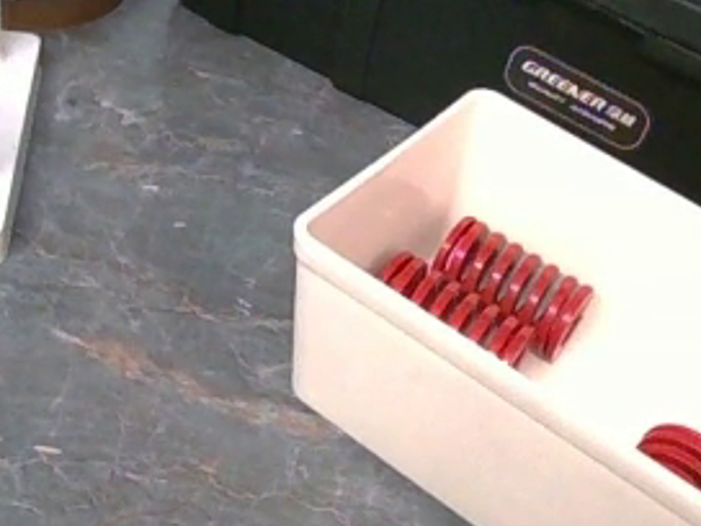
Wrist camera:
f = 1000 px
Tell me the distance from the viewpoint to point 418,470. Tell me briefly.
The depth is 11.7 inches.
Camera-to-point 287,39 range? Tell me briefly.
The camera is 17.6 inches from point 287,39.
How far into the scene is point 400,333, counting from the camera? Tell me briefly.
It's roughly 10.5 inches from the lens.
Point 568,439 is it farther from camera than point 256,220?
No
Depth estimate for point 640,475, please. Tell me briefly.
I'd estimate 9.5 inches.
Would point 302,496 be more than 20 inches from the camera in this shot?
No
